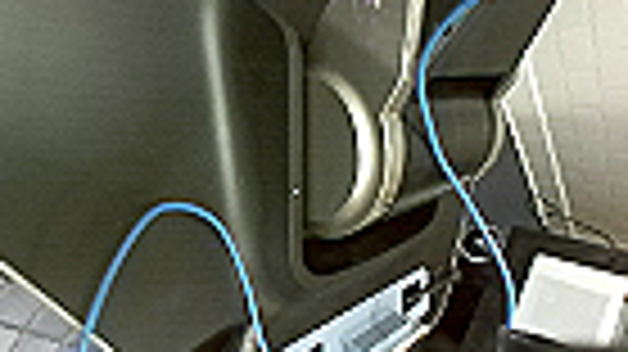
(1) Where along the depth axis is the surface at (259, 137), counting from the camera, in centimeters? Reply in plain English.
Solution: The depth of the surface at (259, 137) is 26.8 cm.
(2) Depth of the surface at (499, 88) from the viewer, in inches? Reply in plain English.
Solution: The estimated depth of the surface at (499, 88) from the camera is 12.7 in.
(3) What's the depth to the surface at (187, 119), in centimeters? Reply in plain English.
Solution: In camera coordinates, the surface at (187, 119) has a depth of 25.1 cm.
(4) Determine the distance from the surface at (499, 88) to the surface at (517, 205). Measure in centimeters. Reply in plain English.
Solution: The segment joining the surface at (499, 88) and the surface at (517, 205) has a length of 154.3 cm.
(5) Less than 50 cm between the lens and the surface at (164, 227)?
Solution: yes
